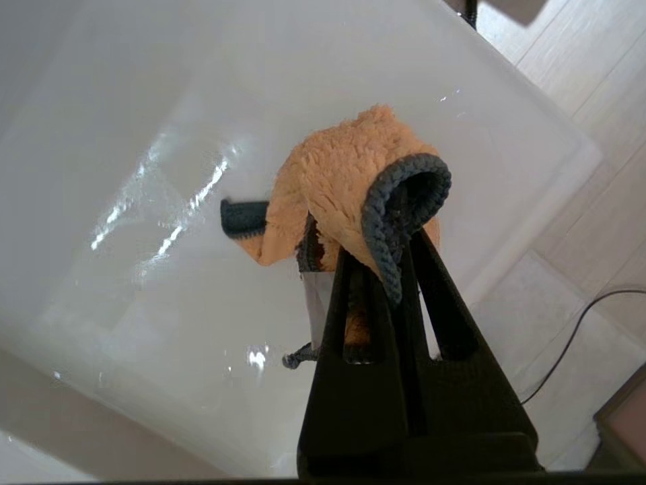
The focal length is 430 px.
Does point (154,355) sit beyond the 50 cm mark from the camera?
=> no
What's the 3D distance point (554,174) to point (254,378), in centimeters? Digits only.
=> 27.0
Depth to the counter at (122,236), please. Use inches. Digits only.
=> 12.3
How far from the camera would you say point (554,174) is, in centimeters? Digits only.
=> 28.8
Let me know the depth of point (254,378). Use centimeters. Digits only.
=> 33.9
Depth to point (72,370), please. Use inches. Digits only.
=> 13.4
